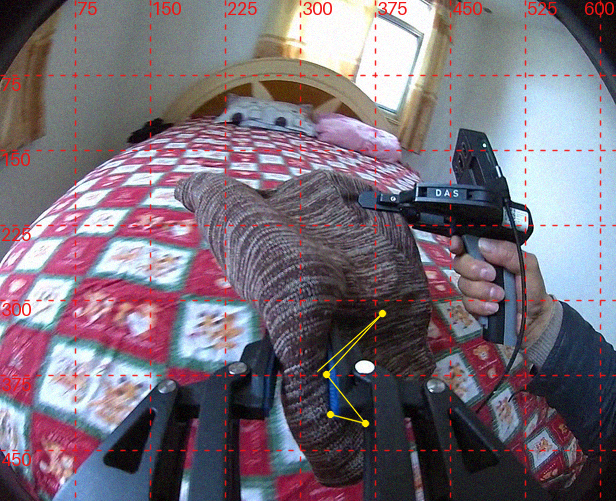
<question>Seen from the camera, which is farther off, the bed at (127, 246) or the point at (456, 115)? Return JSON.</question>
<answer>{"value": "point at (456, 115)"}</answer>
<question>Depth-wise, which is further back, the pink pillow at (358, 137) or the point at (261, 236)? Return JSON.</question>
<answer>{"value": "pink pillow at (358, 137)"}</answer>
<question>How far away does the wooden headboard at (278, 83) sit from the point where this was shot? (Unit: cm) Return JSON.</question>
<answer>{"value_cm": 132}</answer>
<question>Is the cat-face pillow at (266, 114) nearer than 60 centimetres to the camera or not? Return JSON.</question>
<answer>{"value": false}</answer>
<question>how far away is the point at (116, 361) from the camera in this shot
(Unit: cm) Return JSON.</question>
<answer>{"value_cm": 16}</answer>
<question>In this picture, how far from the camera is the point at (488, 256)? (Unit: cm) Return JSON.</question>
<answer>{"value_cm": 15}</answer>
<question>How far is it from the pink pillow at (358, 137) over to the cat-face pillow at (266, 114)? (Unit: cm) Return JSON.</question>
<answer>{"value_cm": 59}</answer>
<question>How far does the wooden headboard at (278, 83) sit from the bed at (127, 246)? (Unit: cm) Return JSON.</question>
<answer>{"value_cm": 163}</answer>
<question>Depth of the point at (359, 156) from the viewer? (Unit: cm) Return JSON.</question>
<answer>{"value_cm": 122}</answer>
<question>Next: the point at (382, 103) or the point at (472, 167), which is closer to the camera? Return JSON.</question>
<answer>{"value": "point at (472, 167)"}</answer>
